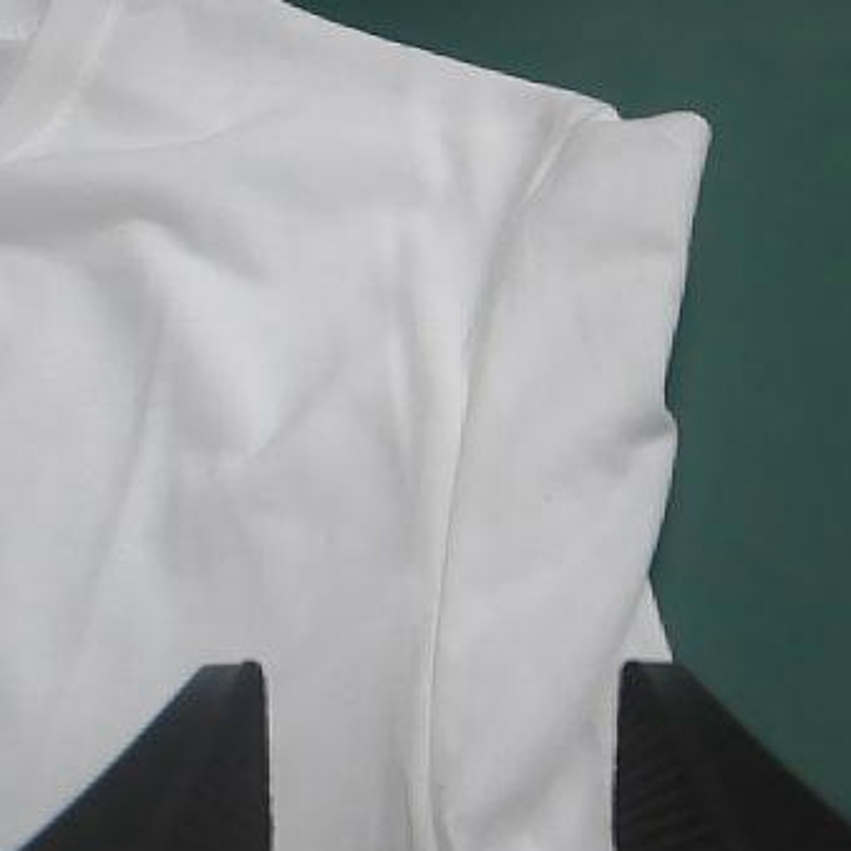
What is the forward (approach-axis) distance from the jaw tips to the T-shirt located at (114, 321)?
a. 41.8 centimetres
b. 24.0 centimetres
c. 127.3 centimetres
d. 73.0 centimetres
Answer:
b
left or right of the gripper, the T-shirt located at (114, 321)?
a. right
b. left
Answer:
b
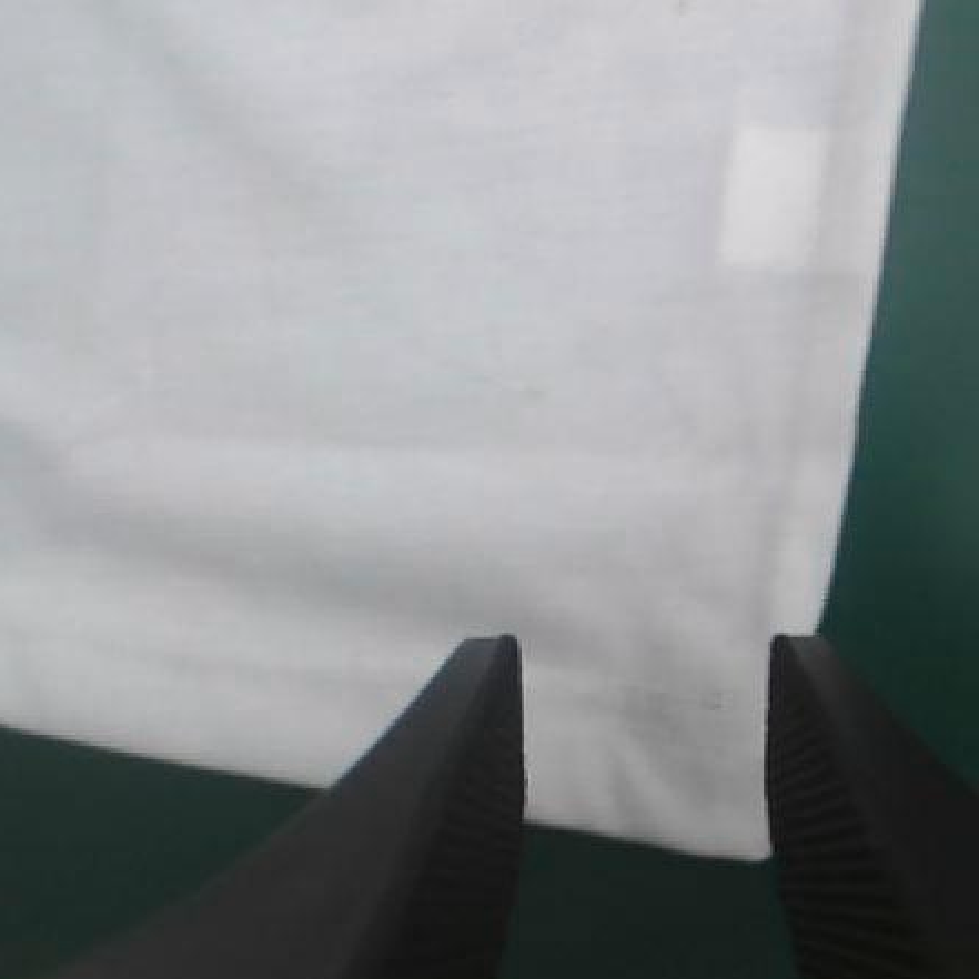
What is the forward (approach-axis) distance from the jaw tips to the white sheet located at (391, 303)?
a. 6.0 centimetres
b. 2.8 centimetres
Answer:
a
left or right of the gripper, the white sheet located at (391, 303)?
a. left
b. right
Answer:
a
